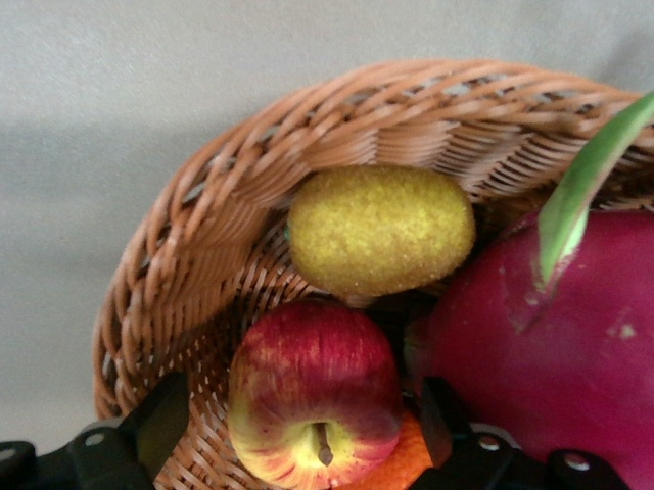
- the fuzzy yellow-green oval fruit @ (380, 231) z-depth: 12.1 cm
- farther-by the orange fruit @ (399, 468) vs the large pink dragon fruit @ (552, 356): 5.3 cm
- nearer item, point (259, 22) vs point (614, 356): point (614, 356)
